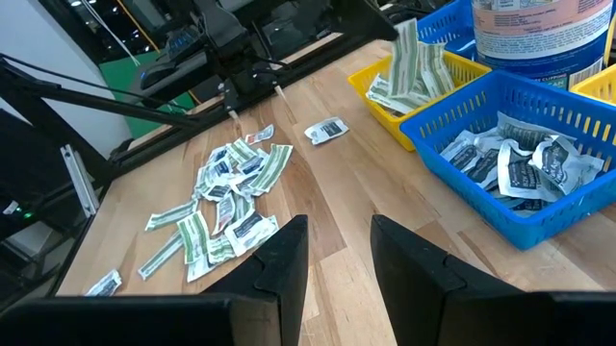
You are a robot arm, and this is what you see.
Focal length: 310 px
Which side of the image, right or left, is farther from the yellow bin at [467, 70]?

left

With the camera held level facing north, which way from centre lies the blue bin at [531, 101], east or west?

east

Which half of the frame is the better place to drop a tool that must not touch the blue bin at [531, 101], right or left?

left

